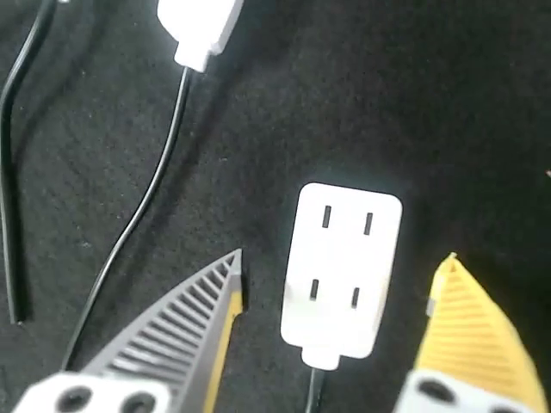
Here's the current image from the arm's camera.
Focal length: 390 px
Query: From the camera, how far is the surface at <448, 226>, in inches?
Result: ~5.0 inches
Query: If you measured straight from the black desk at <448, 103> to the white socket block at <340, 271> with a ruler, what would you get, in inches?
Result: ~2.5 inches
Query: Depth reading at the white socket block at <340, 271>, in inches?
Result: ~4.5 inches
Query: Along the viewing direction, how far away is the black desk at <448, 103>, in inches?
Result: ~4.9 inches
